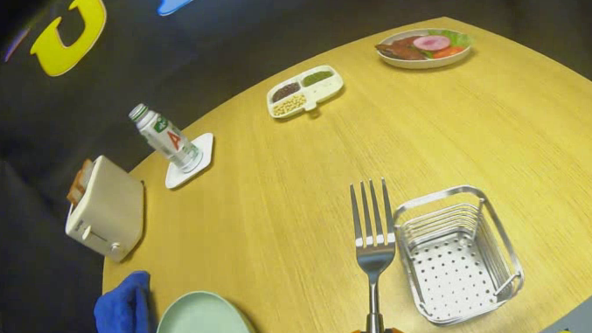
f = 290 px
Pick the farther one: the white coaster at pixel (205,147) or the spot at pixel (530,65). the white coaster at pixel (205,147)
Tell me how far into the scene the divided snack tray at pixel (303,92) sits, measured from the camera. 60.6 centimetres
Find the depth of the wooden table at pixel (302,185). 41.1 centimetres
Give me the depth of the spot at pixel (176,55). 68.1 centimetres
